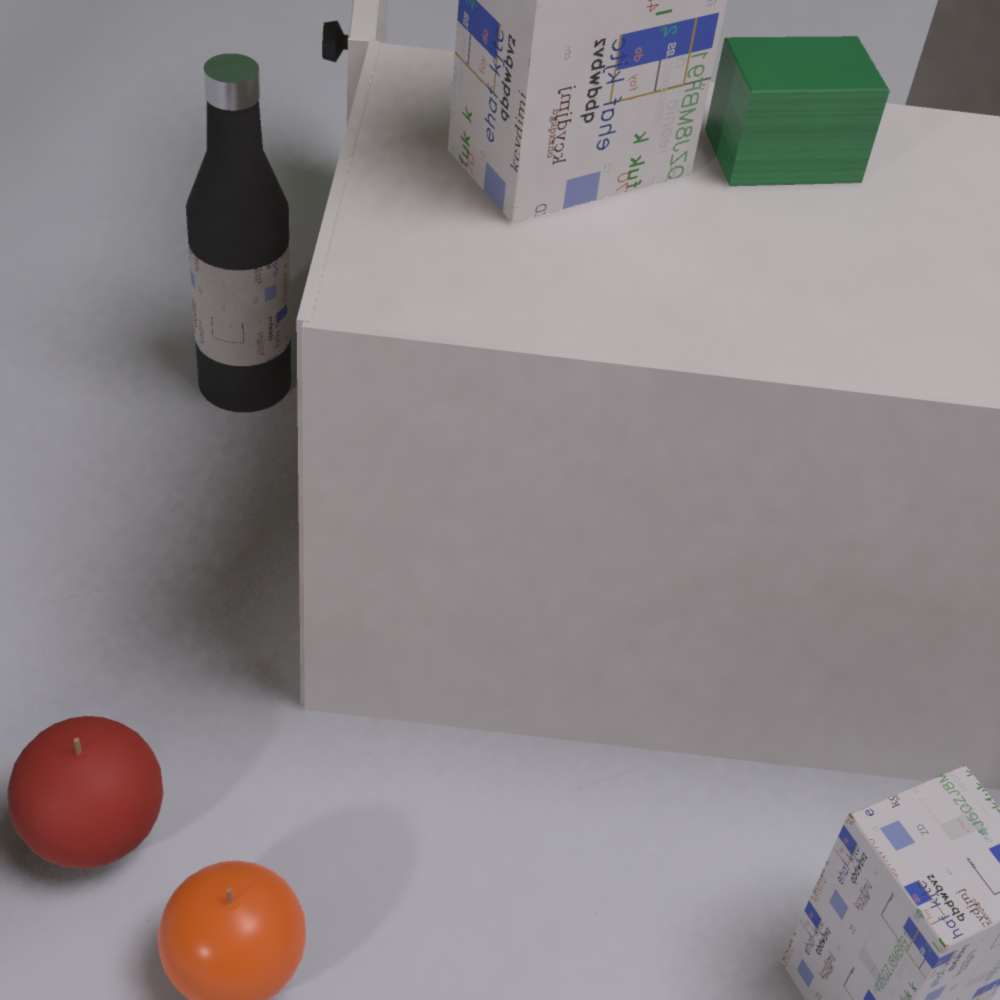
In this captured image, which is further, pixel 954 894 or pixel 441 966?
pixel 441 966

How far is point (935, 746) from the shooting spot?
2.729 ft

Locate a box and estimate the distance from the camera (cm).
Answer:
[795,110], 72.4 cm

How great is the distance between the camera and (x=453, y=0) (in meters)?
1.381

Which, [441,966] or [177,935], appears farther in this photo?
[441,966]

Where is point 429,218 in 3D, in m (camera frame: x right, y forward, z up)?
(-0.032, 0.714, 0.128)

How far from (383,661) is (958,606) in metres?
0.289

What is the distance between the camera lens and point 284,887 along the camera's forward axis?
72.2 centimetres

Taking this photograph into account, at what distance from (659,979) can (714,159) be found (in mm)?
399

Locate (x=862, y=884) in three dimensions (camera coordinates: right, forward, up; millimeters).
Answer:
(157, 682, -166)

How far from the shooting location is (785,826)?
82.8cm

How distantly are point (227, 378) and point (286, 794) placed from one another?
11.46 inches

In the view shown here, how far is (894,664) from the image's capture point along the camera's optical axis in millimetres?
785

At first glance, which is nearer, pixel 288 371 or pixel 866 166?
pixel 866 166

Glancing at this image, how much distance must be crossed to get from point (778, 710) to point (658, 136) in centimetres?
30.2

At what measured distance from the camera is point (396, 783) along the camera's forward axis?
2.709 feet

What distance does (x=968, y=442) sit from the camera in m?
0.673

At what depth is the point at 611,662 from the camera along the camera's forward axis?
80.2 centimetres
